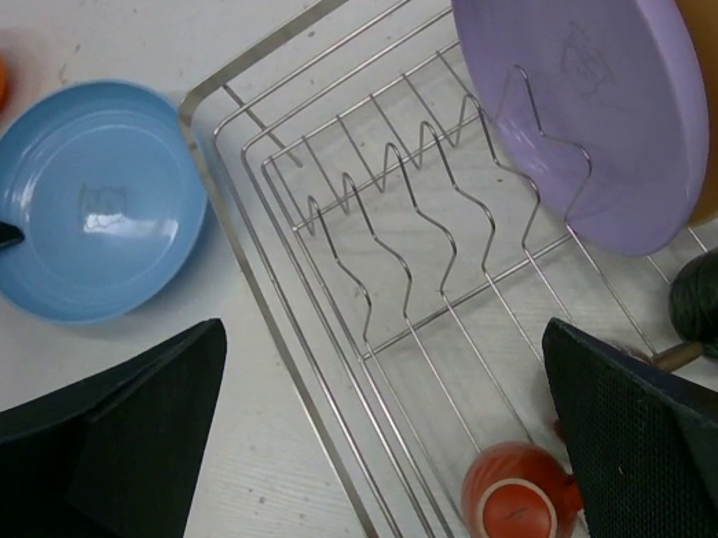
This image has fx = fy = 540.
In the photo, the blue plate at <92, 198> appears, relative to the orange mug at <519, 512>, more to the left.
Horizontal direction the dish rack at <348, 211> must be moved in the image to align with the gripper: right.
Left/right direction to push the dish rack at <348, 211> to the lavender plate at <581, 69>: right.
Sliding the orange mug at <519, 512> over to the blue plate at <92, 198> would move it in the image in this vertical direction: up.
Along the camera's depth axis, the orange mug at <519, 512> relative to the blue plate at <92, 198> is closer.
